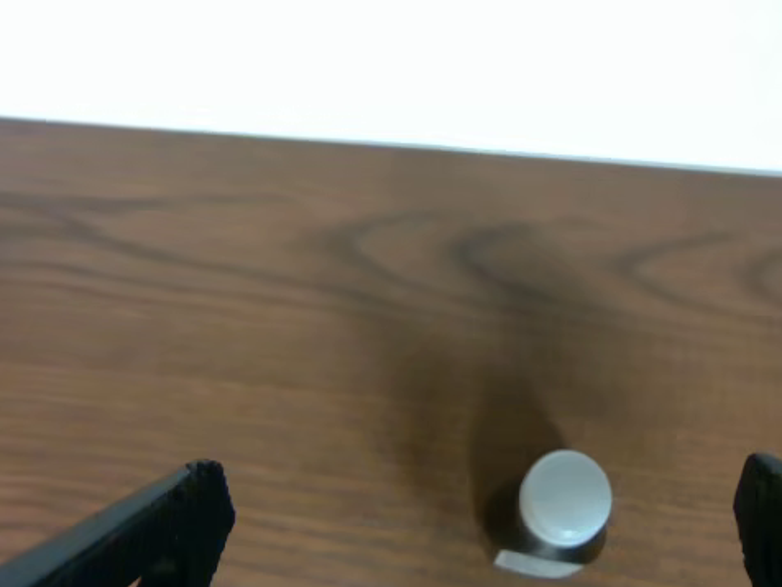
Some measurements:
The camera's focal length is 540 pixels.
<question>For a two-finger grasp, how wide is the white cap at [567, 492]? (Unit: inches)</question>
<answer>1.2 inches</answer>
<question>Give me the range from the camera to the white cap at [567, 492]. (Unit: inches)</question>
<answer>7.2 inches</answer>
